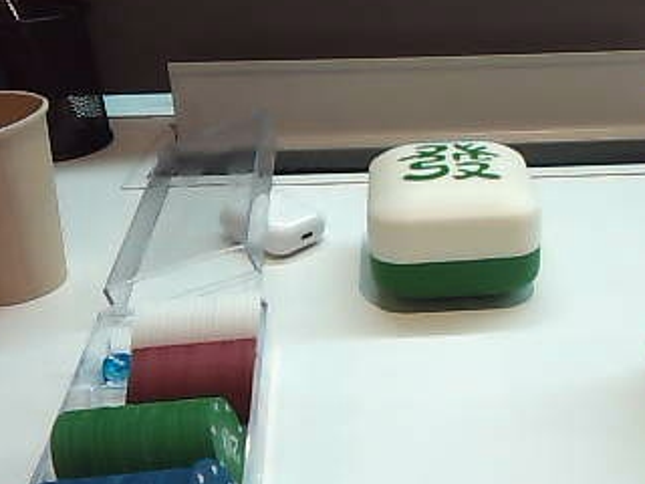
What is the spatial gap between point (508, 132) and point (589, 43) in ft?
0.340

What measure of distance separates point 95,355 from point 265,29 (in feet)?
1.274

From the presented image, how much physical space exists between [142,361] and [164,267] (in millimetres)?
156

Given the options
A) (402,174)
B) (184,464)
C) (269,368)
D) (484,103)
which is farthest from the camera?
(484,103)

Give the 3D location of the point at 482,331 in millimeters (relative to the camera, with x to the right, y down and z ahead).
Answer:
(78, 43, 439)

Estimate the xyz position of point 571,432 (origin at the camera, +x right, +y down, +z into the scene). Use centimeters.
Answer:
(10.1, 7.8, 36.1)

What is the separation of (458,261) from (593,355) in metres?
0.082

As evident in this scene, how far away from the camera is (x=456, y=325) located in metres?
0.448

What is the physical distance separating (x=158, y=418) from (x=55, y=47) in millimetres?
429

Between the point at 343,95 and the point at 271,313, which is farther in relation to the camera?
the point at 343,95

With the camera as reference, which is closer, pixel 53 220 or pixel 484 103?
pixel 53 220

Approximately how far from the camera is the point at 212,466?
309 mm

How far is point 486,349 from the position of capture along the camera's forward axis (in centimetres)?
42.6

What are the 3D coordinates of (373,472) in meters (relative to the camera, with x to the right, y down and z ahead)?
(0.019, 0.090, 0.354)

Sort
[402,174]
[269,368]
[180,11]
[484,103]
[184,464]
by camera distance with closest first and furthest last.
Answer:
[184,464] → [269,368] → [402,174] → [484,103] → [180,11]

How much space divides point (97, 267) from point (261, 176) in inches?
4.27

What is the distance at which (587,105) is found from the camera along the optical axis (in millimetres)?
685

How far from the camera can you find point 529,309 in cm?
45.5

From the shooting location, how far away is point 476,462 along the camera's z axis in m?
0.352

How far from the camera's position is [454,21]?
28.50 inches

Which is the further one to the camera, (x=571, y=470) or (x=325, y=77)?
(x=325, y=77)

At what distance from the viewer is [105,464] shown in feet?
1.065

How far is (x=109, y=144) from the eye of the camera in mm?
744
